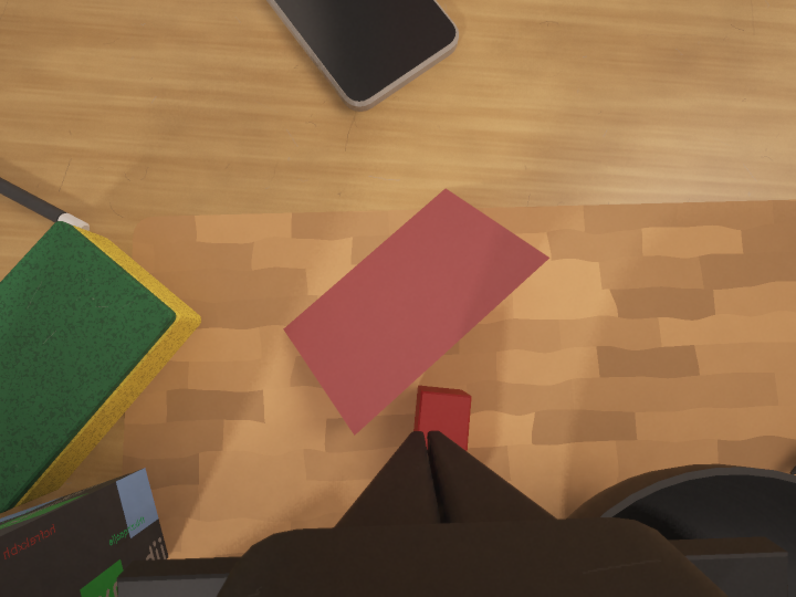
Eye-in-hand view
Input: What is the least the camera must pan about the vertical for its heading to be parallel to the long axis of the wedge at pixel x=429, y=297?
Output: 47°
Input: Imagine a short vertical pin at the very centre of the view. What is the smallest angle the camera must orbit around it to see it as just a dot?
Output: 7°
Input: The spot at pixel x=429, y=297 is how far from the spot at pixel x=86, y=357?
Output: 15.6 cm
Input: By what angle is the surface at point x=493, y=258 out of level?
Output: 31°
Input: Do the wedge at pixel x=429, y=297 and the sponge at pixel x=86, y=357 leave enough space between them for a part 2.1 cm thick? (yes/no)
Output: yes
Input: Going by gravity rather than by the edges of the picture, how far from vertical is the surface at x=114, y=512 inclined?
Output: 0°
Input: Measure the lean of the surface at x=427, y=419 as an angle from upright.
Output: 90°
